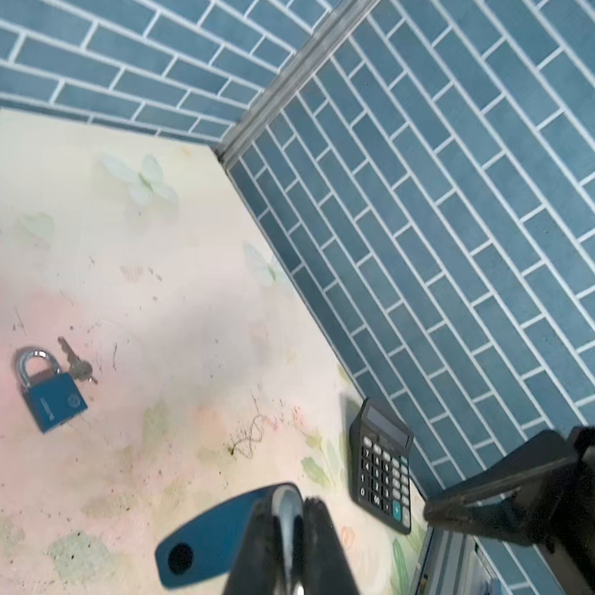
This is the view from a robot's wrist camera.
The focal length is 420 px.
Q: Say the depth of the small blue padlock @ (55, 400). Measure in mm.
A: Its depth is about 334 millimeters.
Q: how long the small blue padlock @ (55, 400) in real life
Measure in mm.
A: My estimate is 68 millimeters.
